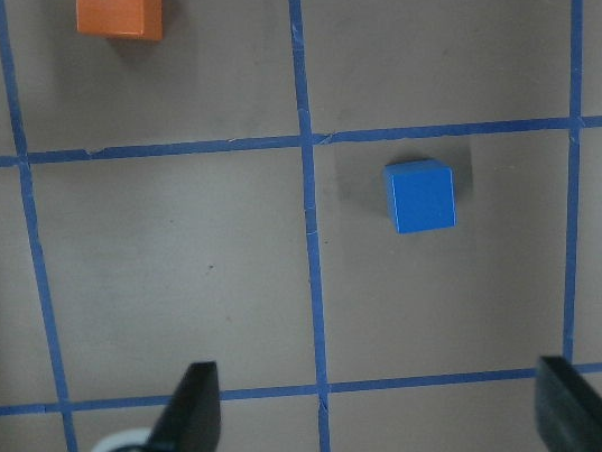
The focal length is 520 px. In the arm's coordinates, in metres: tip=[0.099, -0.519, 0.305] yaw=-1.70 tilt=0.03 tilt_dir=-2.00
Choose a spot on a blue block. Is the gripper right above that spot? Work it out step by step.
Blue block: at (420, 187)
Going straight down, the gripper lands at: (339, 206)
Gap right in the image: about 0.064 m
Gap up in the image: about 0.022 m
Image right, in the arm's axes = (cos(yaw), sin(yaw)) = (cos(-1.70), sin(-1.70)) = (-0.129, -0.992)
Image up, in the arm's axes = (-sin(yaw), cos(yaw)) = (0.992, -0.129)
Move = gap right * image right + gap up * image up = 0.064 * (-0.129, -0.992) + 0.022 * (0.992, -0.129) = (0.014, -0.066) m
Target = tip + move = (0.099, -0.519) + (0.014, -0.066) = (0.113, -0.585) m
Length of the move = sqrt(0.014^2 + (-0.066)^2) = 0.067 m
Lined up (within 0.02 m)? 0.067 >= 0.02, so no
